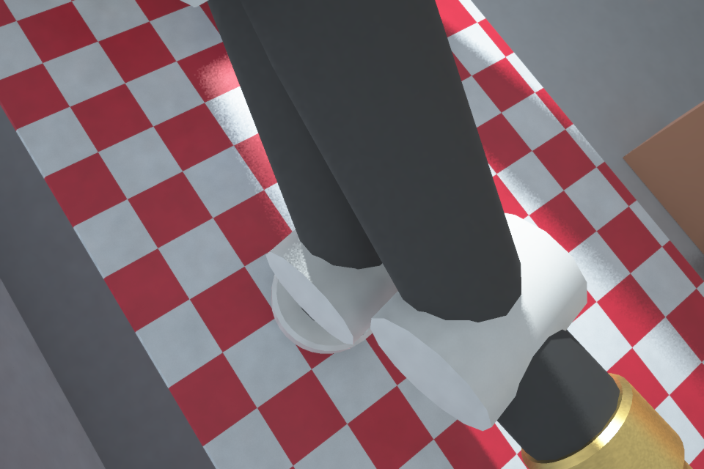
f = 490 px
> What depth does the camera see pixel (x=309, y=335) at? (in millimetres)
Around 408 mm.
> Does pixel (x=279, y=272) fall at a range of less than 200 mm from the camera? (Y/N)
N.
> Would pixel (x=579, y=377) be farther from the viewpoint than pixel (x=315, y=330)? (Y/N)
N.
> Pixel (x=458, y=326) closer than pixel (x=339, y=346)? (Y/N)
Y.
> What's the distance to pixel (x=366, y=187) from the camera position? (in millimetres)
Around 181 mm.
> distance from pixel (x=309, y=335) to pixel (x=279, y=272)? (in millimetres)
Around 112 mm.
